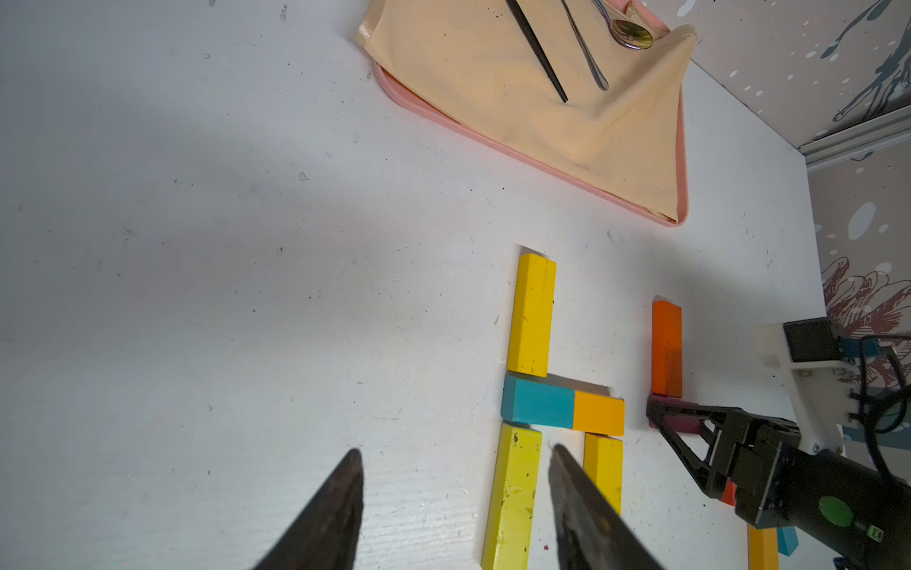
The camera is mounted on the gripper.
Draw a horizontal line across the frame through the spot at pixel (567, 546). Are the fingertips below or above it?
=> above
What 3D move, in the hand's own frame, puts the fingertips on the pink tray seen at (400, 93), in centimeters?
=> 3.9 centimeters left, 9.6 centimeters up, 20.5 centimeters forward
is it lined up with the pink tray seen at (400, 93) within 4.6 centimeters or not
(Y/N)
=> N
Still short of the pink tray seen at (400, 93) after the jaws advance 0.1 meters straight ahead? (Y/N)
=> Y
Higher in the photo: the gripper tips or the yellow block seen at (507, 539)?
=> the gripper tips
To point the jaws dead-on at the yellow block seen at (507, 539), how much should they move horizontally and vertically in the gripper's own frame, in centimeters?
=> 3.7 centimeters right, 15.7 centimeters down
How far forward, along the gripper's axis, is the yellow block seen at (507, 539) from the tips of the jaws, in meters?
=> 0.056 meters
